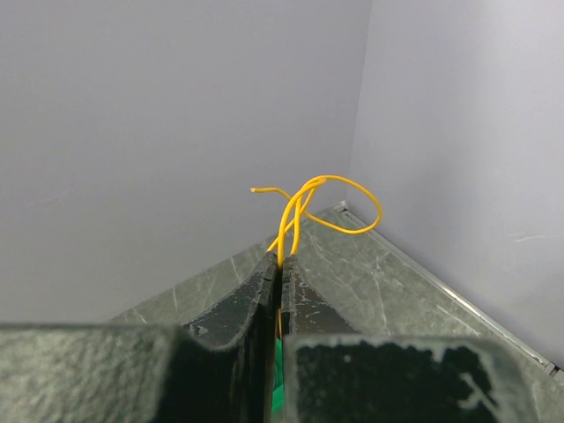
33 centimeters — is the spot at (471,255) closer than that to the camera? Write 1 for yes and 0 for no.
0
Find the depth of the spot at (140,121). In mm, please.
about 623 millimeters
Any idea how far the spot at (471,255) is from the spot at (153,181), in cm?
about 67.6 centimeters
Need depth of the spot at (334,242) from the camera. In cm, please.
about 97.0 centimeters
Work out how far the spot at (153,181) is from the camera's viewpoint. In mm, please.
about 697 millimeters
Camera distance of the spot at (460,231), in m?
about 0.817 meters
